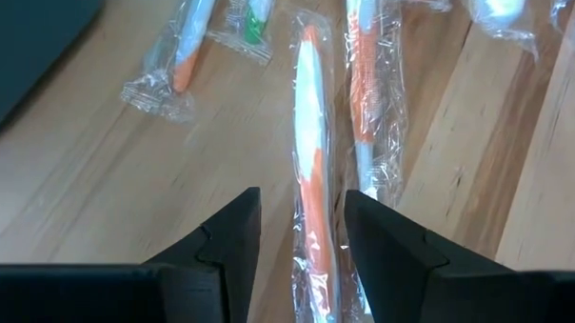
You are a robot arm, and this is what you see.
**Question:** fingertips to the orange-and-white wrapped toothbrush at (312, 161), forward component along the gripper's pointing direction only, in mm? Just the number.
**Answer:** 25

